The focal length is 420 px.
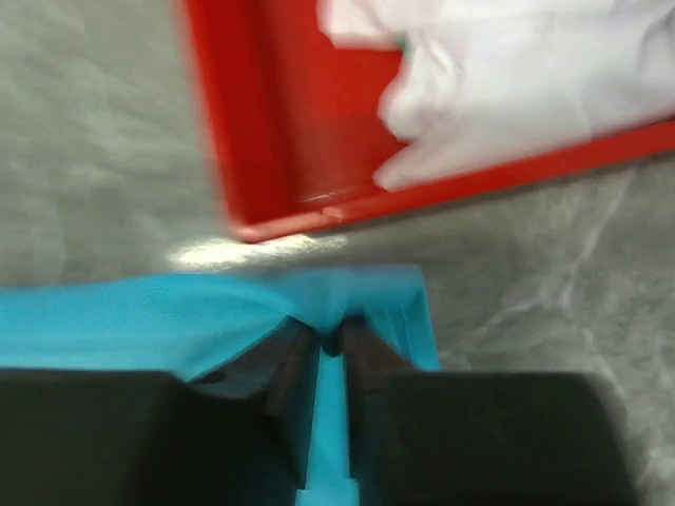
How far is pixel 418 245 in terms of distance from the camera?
0.332 meters

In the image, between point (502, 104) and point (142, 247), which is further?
point (142, 247)

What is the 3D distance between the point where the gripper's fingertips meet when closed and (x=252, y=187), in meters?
0.171

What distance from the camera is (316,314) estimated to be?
0.410ft

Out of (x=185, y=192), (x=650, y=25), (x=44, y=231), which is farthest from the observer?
(x=44, y=231)

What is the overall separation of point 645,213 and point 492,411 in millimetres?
335

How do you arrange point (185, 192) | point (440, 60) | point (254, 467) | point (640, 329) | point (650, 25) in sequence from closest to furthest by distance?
1. point (254, 467)
2. point (650, 25)
3. point (440, 60)
4. point (640, 329)
5. point (185, 192)

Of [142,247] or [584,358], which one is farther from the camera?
[142,247]

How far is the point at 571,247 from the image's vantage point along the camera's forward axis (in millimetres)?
307

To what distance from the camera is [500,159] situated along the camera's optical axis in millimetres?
253

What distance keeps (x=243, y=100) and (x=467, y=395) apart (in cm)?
31.0

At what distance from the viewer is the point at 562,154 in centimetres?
23.5

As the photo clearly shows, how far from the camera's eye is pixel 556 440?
0.030 metres

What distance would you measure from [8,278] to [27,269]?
28mm

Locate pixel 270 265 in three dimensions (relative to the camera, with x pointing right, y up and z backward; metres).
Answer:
(-0.066, -0.012, -0.362)

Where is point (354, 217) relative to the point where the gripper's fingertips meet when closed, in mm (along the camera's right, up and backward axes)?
(11, 40, -117)

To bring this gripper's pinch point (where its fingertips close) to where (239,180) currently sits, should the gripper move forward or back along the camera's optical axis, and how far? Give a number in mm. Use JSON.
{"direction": "forward", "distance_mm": 135}

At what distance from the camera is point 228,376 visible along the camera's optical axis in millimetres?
76

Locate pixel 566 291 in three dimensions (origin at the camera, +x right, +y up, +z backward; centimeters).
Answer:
(16.5, -3.0, -30.8)

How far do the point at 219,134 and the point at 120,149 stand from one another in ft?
0.566

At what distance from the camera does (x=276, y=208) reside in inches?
12.51

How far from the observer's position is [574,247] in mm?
306

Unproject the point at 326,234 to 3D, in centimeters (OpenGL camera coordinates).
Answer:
(-1.6, 1.4, -34.9)

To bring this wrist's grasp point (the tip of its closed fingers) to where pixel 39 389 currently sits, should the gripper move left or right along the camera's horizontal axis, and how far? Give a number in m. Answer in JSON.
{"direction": "left", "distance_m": 0.019}

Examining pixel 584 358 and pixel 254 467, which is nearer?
pixel 254 467

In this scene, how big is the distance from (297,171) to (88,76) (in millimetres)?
241

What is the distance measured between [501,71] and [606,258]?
0.529 ft
